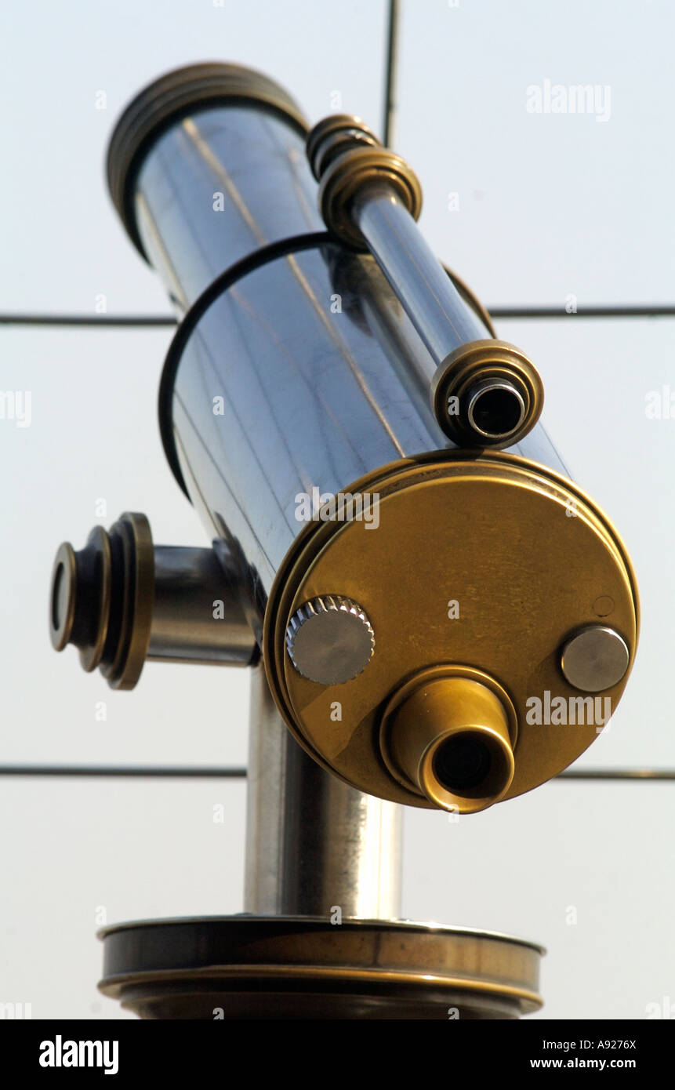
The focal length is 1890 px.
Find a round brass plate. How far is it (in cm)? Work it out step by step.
Position in the image: (318, 971)
Opposite edges: (106, 964), (538, 975)
Apparent span = √((538 − 106)² + (975 − 964)²) = 432 px
Real span ≈ 20.7 cm
Depth = focal length × real span / apparent span = 1890 × 20.7 / 432 = 90.6 cm
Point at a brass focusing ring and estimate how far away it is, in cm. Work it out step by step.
Position in the image: (481, 372)
Opposite edges: (432, 405), (538, 375)
Apparent span = √((538 − 432)² + (405 − 375)²) = 110 px
Real span ≈ 4.9 cm
Depth = focal length × real span / apparent span = 1890 × 4.9 / 110 = 84.2 cm
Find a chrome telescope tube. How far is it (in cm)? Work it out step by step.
Position in the image: (364, 452)
Opposite edges: (187, 72), (521, 791)
Apparent span = √((521 − 187)² + (791 − 72)²) = 793 px
Real span ≈ 36.3 cm
Depth = focal length × real span / apparent span = 1890 × 36.3 / 793 = 86.5 cm
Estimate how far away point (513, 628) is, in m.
0.837
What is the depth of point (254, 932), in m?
0.897
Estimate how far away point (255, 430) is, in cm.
96.2
